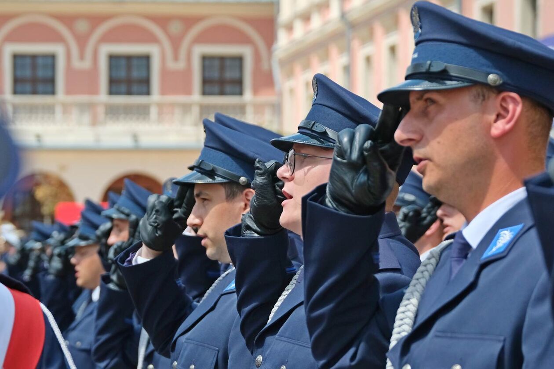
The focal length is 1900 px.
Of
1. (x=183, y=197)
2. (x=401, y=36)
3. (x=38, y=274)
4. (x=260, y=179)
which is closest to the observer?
(x=260, y=179)

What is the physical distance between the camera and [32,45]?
186 feet

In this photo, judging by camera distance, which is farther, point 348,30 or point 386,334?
point 348,30

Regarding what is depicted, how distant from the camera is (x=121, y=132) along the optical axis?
175 feet

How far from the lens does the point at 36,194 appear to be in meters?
55.4

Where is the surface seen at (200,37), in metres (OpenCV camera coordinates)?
(-2.31, -4.42, 57.27)

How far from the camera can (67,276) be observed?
650 inches

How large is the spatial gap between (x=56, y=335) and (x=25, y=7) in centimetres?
5083

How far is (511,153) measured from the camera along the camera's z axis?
4164 mm

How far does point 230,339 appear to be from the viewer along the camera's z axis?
23.5 feet

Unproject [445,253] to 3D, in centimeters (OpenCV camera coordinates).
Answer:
(40, 16, 450)

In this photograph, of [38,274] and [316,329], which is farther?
[38,274]

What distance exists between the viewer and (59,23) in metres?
56.3

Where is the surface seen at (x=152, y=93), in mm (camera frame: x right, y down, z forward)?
(-3704, -2708, 56793)

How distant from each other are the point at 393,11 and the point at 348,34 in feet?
15.7

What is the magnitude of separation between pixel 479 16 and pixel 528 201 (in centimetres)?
2547

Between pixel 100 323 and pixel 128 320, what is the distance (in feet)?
0.69

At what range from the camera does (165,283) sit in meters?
8.38

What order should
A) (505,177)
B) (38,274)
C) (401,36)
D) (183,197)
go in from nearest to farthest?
(505,177) → (183,197) → (38,274) → (401,36)

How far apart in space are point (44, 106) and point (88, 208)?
3870cm

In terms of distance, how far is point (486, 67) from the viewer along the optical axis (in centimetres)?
422

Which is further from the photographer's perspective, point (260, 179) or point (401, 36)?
point (401, 36)

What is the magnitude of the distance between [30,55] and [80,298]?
41390mm
